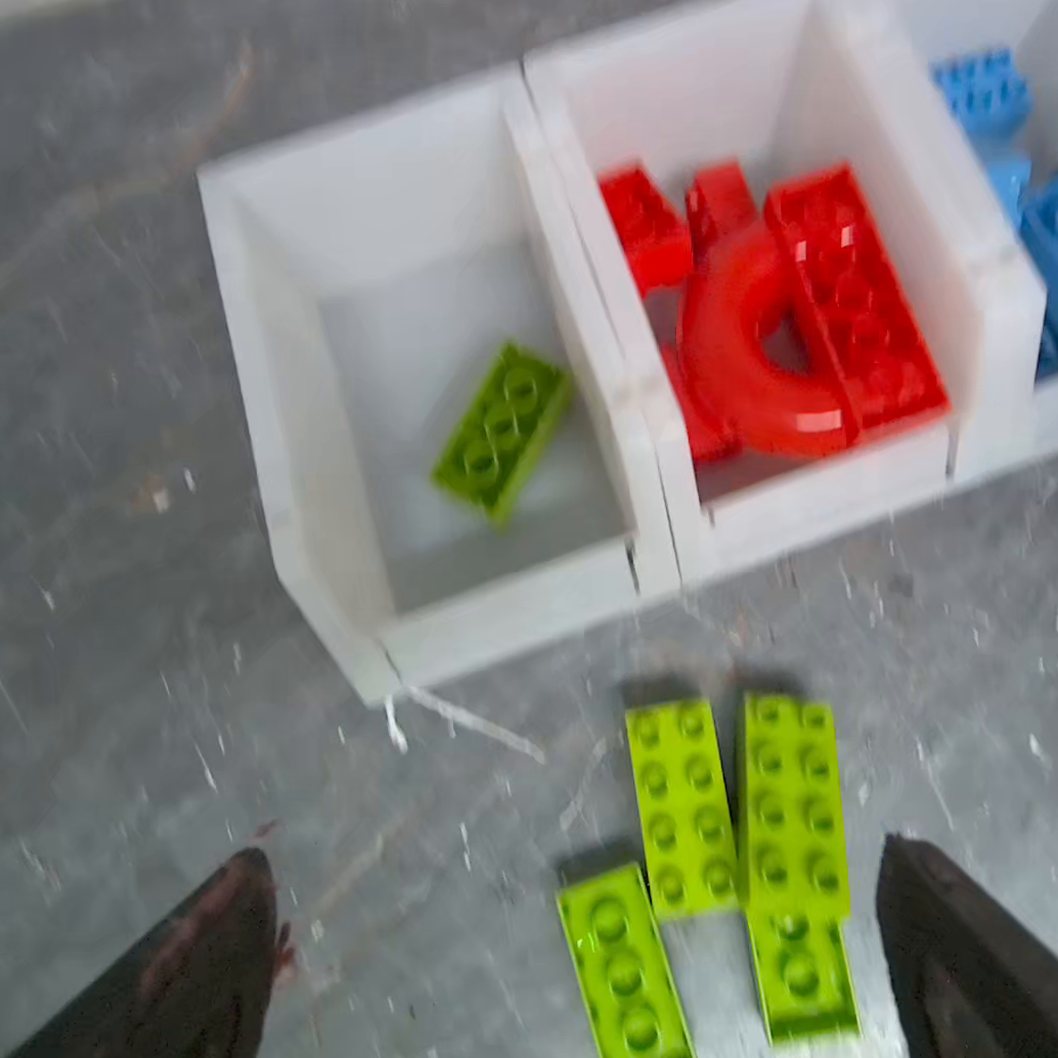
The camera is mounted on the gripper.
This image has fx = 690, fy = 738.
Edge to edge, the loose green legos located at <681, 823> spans 1.2 in.
